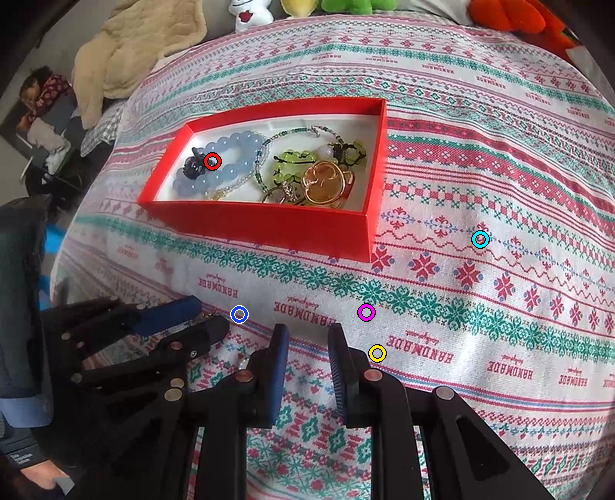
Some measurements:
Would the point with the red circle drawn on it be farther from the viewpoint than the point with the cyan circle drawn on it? Yes.
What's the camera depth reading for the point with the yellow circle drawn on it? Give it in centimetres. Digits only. 12.2
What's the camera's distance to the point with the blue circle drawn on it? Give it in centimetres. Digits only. 15.4
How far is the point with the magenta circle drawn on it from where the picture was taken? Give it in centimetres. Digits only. 12.8
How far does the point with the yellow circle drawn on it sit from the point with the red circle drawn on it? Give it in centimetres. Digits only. 17.5
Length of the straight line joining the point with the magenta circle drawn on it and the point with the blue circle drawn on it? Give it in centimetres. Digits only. 8.3
